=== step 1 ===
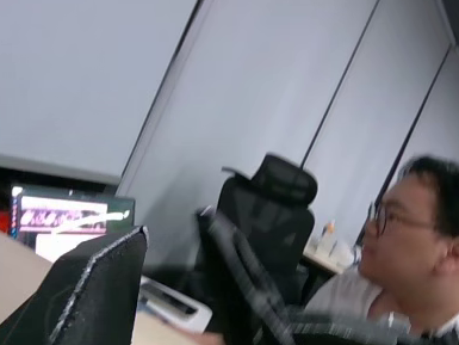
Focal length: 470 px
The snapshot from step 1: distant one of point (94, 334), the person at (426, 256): person at (426, 256)
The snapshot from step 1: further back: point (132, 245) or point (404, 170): point (404, 170)
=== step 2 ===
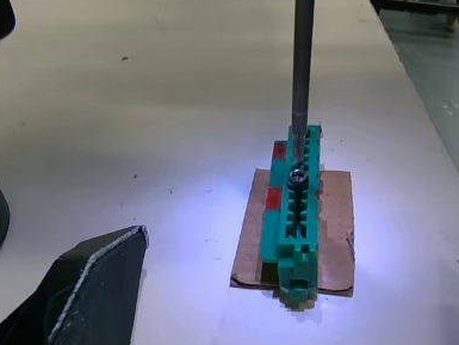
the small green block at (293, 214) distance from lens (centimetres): 11
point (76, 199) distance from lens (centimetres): 13
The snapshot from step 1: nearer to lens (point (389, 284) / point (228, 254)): point (228, 254)
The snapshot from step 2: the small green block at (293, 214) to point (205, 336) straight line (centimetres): 3
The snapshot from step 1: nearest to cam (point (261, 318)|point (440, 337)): point (261, 318)
